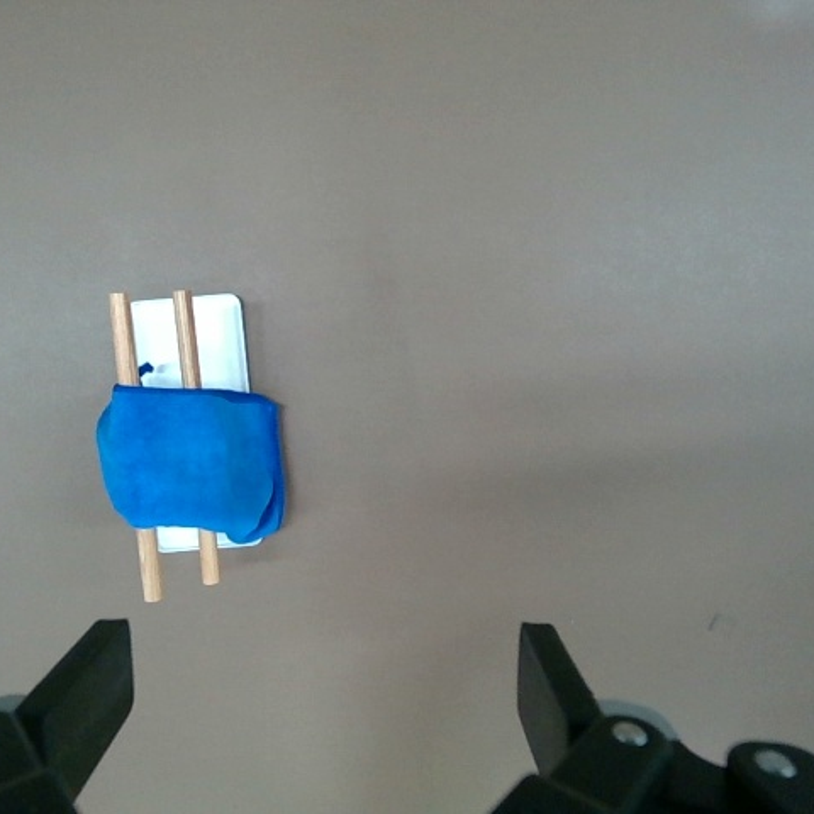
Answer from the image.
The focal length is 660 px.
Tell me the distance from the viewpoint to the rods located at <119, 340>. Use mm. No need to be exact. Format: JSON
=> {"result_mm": 491}
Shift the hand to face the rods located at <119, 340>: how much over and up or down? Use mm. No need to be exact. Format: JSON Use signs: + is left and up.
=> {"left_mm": 175, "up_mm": 89}
